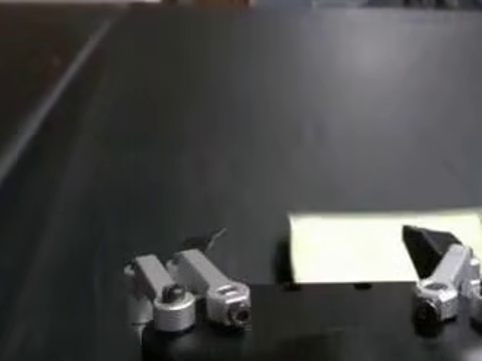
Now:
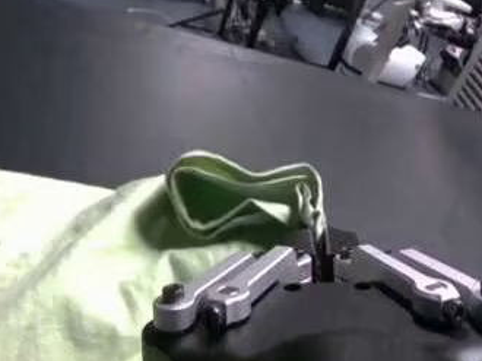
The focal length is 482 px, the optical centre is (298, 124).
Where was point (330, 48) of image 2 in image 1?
out of view
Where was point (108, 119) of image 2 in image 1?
out of view
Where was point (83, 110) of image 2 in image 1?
[467, 101]
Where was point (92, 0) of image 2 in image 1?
[281, 3]
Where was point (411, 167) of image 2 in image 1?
out of view
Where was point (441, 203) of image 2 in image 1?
out of view
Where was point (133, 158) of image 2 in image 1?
out of view
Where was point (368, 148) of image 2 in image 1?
out of view
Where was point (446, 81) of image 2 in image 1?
out of view
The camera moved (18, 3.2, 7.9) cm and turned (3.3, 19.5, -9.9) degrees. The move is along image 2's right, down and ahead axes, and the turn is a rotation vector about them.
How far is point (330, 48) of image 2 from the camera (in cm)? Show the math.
In image 1: out of view, so can't triangulate
Depth by eye ~ 329.5 cm
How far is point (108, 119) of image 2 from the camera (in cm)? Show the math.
In image 1: out of view, so can't triangulate
Depth by eye ~ 40.6 cm
